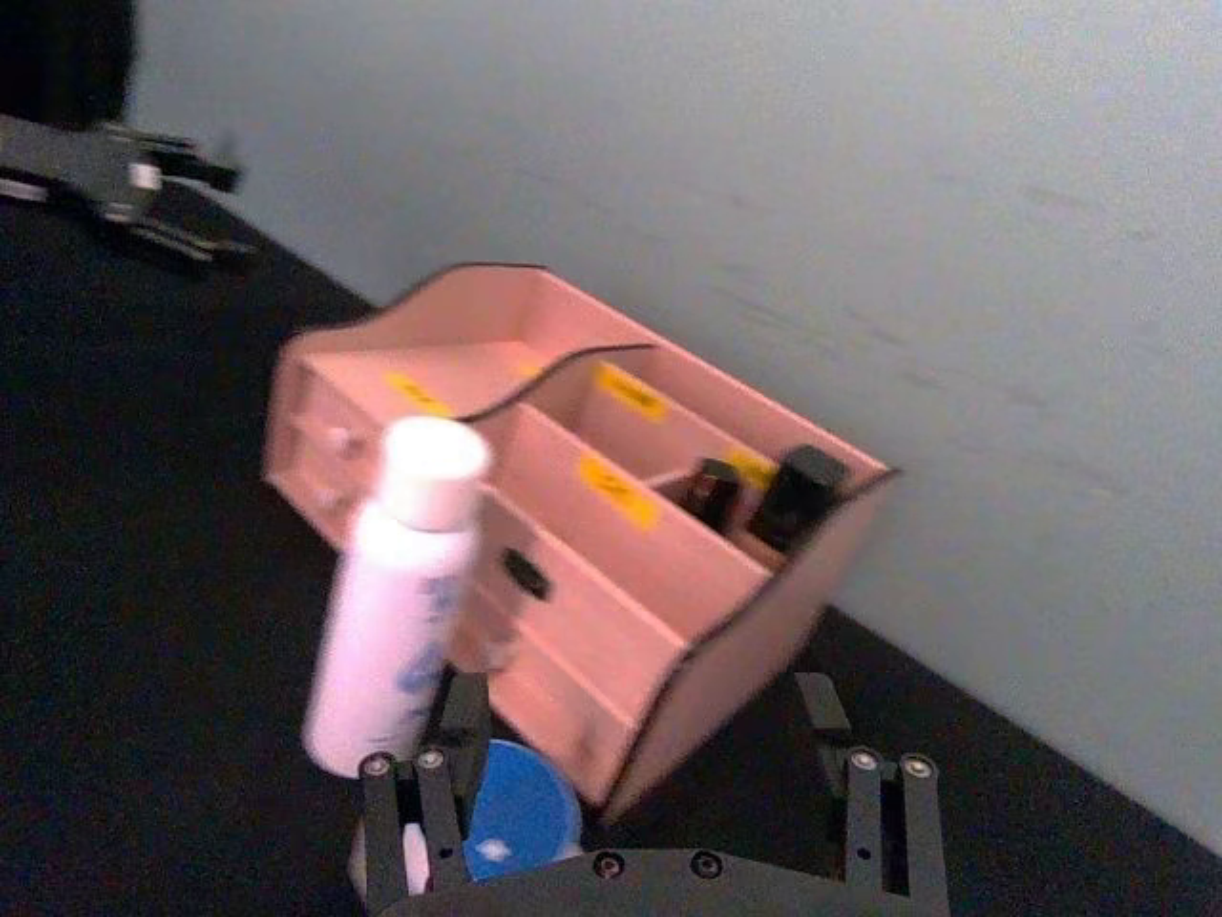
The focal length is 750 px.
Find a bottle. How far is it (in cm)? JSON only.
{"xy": [392, 612], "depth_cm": 25.3}
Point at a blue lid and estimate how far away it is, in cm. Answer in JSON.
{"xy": [512, 824], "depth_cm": 24.1}
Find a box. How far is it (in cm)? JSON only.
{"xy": [575, 575], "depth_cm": 31.3}
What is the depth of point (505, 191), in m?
0.627
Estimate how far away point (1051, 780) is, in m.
0.438
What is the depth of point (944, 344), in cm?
46.2
